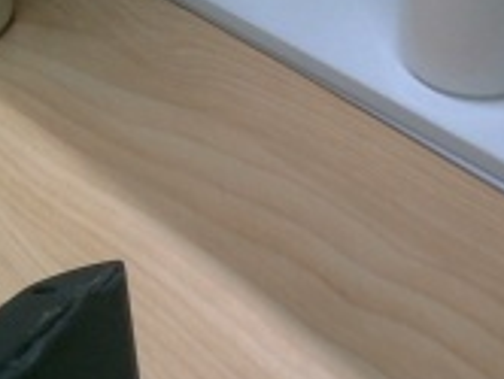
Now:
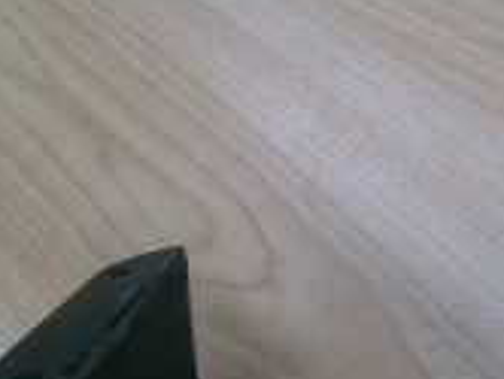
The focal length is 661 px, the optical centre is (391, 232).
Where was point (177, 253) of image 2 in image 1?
on the gripper
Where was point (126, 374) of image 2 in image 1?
on the gripper
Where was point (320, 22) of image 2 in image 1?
out of view
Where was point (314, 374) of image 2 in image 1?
out of view
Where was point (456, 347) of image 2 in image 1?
out of view
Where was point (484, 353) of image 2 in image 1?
out of view
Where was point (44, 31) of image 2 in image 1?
out of view
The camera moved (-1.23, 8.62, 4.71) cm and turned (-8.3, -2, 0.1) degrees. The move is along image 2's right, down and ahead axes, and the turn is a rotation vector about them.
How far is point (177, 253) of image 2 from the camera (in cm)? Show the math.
In image 1: it moves with the camera, so can't triangulate
Depth ≈ 8.5 cm
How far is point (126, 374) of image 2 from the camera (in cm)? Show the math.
In image 1: it moves with the camera, so can't triangulate
Depth ≈ 6.9 cm
